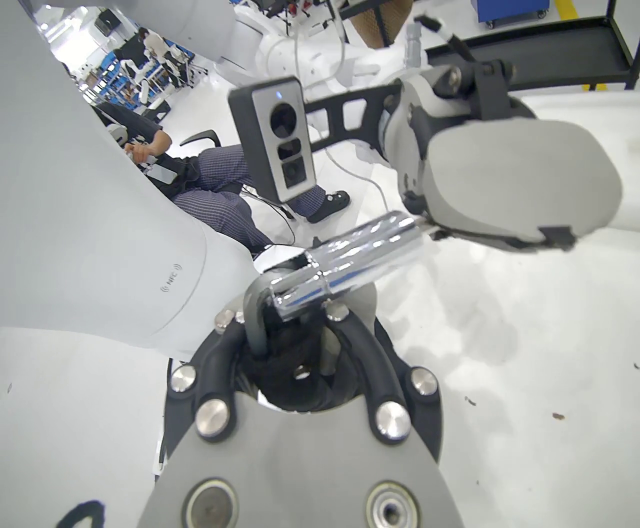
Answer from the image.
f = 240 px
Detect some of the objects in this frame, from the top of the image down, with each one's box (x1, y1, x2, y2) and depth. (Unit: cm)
brown woven basket: [350, 0, 414, 48], 93.9 cm
black shoe: [307, 190, 350, 224], 126.8 cm
black shoe: [248, 244, 272, 260], 100.7 cm

